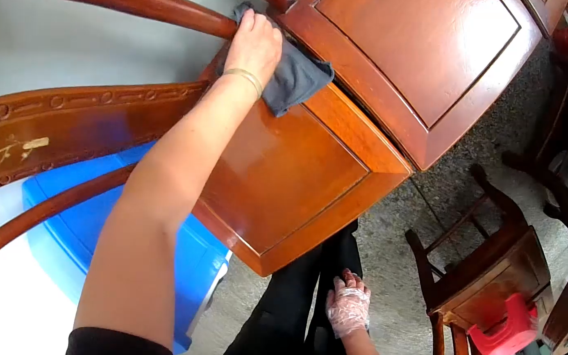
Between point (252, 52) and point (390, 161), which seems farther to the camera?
point (390, 161)

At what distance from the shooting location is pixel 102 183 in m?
0.356

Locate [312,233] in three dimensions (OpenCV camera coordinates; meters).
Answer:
(0.059, 0.115, 0.502)

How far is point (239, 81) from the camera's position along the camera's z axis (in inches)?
11.24

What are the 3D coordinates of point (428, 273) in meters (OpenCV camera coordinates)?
(0.491, 0.333, 0.705)

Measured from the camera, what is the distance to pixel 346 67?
1.189 ft

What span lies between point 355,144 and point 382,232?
69.2cm

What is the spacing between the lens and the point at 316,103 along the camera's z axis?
0.391 m

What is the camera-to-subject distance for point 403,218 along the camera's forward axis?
912 millimetres

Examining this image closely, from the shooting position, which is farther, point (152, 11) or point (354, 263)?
point (354, 263)

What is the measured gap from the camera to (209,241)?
541mm

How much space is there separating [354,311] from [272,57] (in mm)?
488

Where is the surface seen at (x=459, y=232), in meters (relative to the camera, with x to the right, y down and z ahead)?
(0.762, 0.249, 0.882)

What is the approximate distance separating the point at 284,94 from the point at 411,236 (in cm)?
83.5

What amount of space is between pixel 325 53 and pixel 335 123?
115 mm

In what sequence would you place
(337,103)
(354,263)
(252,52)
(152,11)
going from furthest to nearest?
(354,263), (337,103), (252,52), (152,11)

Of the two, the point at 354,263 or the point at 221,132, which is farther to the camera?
the point at 354,263

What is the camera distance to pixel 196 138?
239 millimetres

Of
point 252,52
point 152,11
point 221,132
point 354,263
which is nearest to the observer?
point 152,11

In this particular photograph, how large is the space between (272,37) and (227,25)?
0.223ft

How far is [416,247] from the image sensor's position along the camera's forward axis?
825mm

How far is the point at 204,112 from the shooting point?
0.252 m

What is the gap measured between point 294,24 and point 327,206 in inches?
12.89
